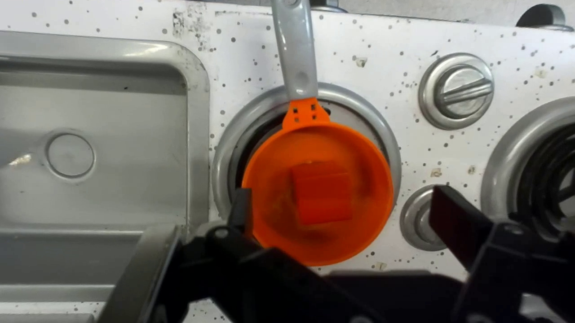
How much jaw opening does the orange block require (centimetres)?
about 3.4 centimeters
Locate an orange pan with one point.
(332, 246)
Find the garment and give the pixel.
not found
